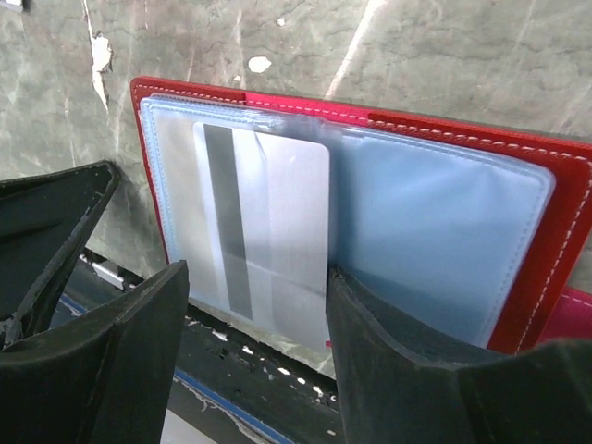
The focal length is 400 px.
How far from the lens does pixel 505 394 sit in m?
0.04

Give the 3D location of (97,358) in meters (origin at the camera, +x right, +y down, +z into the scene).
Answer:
(-0.036, 0.025, 0.071)

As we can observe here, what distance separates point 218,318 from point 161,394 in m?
0.10

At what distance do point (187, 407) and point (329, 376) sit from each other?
14.0 centimetres

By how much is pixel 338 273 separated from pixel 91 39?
14.0 centimetres

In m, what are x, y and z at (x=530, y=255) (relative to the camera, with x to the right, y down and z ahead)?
(0.063, 0.009, 0.112)

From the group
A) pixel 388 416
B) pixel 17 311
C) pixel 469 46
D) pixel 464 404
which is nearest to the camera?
pixel 464 404

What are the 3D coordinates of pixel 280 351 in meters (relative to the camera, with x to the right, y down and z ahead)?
(-0.008, 0.064, 0.198)

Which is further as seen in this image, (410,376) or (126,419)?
(126,419)

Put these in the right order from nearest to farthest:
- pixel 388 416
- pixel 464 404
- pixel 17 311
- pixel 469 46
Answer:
1. pixel 464 404
2. pixel 388 416
3. pixel 469 46
4. pixel 17 311

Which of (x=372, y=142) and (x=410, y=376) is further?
(x=372, y=142)

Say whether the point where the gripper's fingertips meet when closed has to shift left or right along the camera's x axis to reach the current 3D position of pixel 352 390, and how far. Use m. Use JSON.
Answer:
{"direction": "right", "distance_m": 0.029}

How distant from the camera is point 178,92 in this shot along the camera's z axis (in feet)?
0.49

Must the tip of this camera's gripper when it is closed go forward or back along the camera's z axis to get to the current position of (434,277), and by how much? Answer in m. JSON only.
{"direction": "back", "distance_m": 0.023}

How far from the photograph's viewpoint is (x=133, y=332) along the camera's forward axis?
0.291 feet

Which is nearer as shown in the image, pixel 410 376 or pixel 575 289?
pixel 410 376

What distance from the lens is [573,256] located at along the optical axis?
10.8cm

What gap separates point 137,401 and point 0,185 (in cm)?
12.9

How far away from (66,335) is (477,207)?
0.10 meters

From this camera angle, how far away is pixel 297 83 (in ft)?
0.41

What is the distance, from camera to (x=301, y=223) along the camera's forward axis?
137 millimetres

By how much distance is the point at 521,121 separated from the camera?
102 mm

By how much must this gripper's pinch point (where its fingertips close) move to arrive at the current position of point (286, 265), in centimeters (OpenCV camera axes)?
(1.2, -0.2, 0.2)

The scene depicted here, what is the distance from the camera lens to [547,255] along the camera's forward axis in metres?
0.11

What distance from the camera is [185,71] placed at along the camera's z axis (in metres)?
0.14

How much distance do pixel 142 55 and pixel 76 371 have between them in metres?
0.13

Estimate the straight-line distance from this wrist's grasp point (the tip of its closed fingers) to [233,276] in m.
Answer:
0.02
